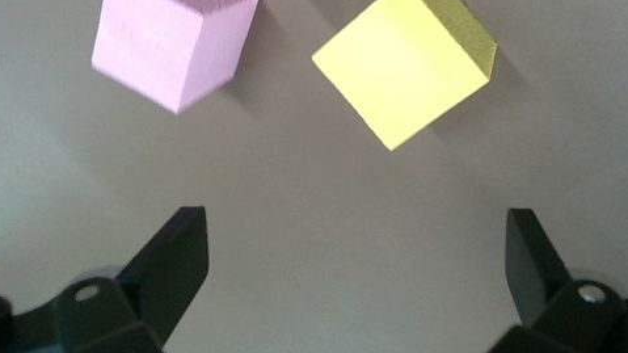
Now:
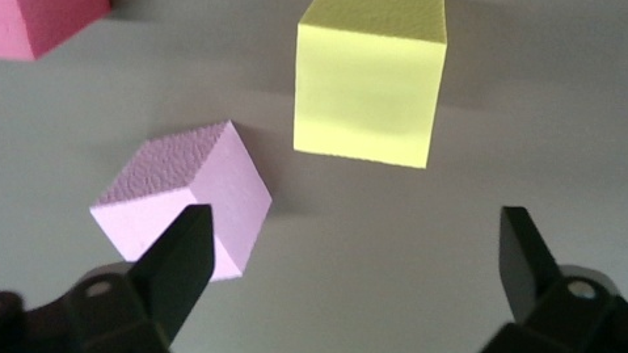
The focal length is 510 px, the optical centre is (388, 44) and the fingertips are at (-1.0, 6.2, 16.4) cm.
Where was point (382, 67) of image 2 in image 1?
[430, 57]
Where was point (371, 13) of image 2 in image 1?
[449, 14]
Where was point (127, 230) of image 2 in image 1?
[127, 7]
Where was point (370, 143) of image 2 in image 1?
[370, 100]
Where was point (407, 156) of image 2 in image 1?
[386, 131]
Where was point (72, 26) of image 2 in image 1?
out of view
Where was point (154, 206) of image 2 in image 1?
[164, 9]
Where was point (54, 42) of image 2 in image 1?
out of view
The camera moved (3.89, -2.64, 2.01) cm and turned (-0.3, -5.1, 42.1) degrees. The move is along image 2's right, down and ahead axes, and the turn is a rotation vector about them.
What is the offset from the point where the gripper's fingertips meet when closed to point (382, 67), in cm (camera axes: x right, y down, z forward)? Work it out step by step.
Same point in image 1: (430, 57)
Lens distortion: small
Corrected for the turn = (430, 57) rotated by (0.3, 5.1, -42.1) degrees = (469, 7)
Disparity in x = 469 - 382 = 87 px
Pixels from centre = 469 - 388 = 81 px
Depth = (focal length · move right - pixels from centre · move ahead) / disparity = (510 · 3.89 - 81 · 2.01) / 87 = (1983.9 - 162.81) / 87 = 1821.09 / 87 = 20.9 cm
Right of the camera = (x - centre x) · depth / focal length = (382 - 388) · 20.9 / 510 = -0.2 cm
Down from the camera = (y - centre y) · depth / focal length = (67 - 44) · 20.9 / 510 = 0.9 cm
From the fingertips = (right, down, depth) - fingertips = (-0.2, 0.9, 20.9) - (-1.0, 6.2, 16.4) = (0.8, -5.3, 4.5) cm
Between the fingers? no
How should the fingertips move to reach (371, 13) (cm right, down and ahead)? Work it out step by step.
Same point in image 1: (449, 14)
Lens distortion: small
Corrected for the turn = (449, 14) rotated by (0.3, 5.1, -42.1) degrees = (454, -38)
Disparity in x = 454 - 371 = 83 px
Pixels from centre = 454 - 388 = 66 px
Depth = (focal length · move right - pixels from centre · move ahead) / disparity = (510 · 3.89 - 66 · 2.01) / 83 = (1983.9 - 132.66) / 83 = 1851.24 / 83 = 22.3 cm
Right of the camera = (x - centre x) · depth / focal length = (371 - 388) · 22.3 / 510 = -0.7 cm
Down from the camera = (y - centre y) · depth / focal length = (13 - 44) · 22.3 / 510 = -1.4 cm
From the fingertips = (right, down, depth) - fingertips = (-0.7, -1.4, 22.3) - (-1.0, 6.2, 16.4) = (0.3, -7.6, 5.9) cm
Between the fingers? no
